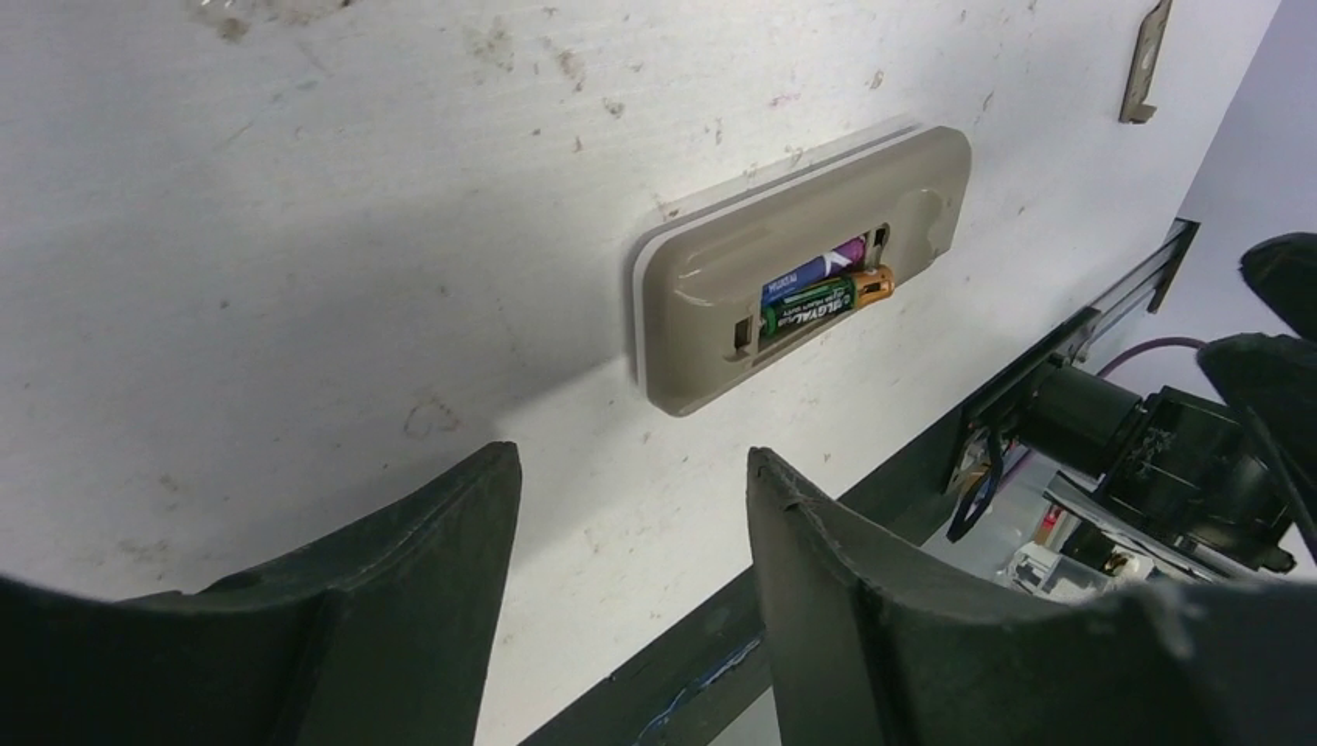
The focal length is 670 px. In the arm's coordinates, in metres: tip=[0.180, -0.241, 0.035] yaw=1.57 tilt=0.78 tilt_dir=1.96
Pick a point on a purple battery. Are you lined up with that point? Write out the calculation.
Purple battery: at (844, 257)
Where the gripper would land, going straight down: (559, 402)
Error right in the image: about 0.082 m
Error up in the image: about 0.021 m
Image right, in the arm's axes = (cos(yaw), sin(yaw)) = (cos(1.57), sin(1.57)) = (0.001, 1.000)
Image up, in the arm's axes = (-sin(yaw), cos(yaw)) = (-1.000, 0.001)
Move = error right * image right + error up * image up = 0.082 * (0.001, 1.000) + 0.021 * (-1.000, 0.001) = (-0.021, 0.082) m
Goal = tip + move = (0.180, -0.241) + (-0.021, 0.082) = (0.159, -0.159) m
Distance to move = sqrt((-0.021)^2 + 0.082^2) = 0.085 m
Lined up (within 0.02 m)? 0.085 >= 0.02, so no
